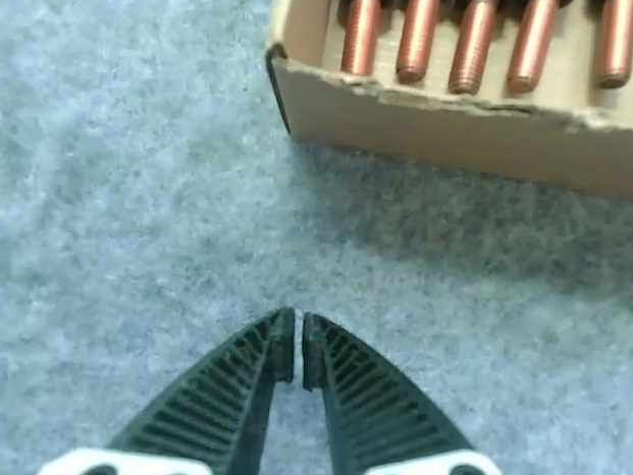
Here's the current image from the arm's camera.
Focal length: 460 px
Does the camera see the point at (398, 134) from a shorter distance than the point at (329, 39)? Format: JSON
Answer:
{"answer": true}
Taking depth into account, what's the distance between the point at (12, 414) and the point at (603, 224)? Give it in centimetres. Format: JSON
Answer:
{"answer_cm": 18.6}
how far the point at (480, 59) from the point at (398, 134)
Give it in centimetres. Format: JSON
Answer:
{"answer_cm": 4.2}
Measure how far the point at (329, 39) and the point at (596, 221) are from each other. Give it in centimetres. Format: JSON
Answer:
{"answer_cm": 10.2}
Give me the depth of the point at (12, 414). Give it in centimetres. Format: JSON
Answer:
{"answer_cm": 13.7}
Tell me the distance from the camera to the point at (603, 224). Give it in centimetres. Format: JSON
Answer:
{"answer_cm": 14.0}
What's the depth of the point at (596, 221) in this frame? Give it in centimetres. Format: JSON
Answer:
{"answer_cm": 14.0}
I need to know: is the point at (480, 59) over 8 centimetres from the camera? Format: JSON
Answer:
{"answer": true}
